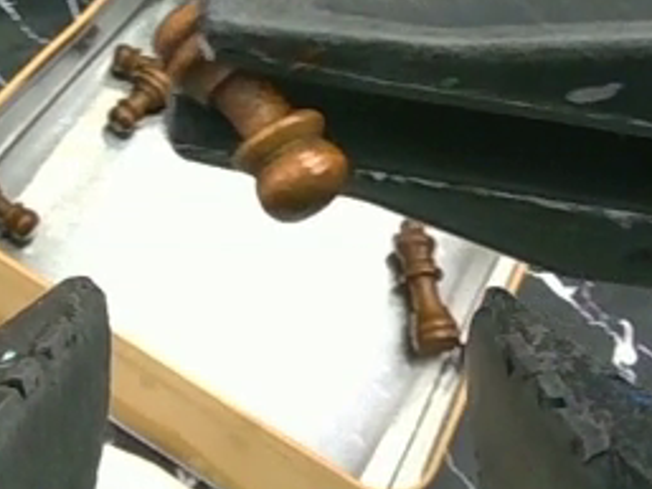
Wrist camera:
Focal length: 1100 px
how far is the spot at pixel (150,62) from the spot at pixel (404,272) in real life About 5.1 inches.
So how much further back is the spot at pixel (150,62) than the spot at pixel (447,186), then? About 11.2 inches.
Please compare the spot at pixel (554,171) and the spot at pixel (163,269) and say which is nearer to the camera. The spot at pixel (554,171).
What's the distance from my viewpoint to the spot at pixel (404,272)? About 16.7 inches.
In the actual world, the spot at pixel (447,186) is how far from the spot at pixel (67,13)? About 13.3 inches.
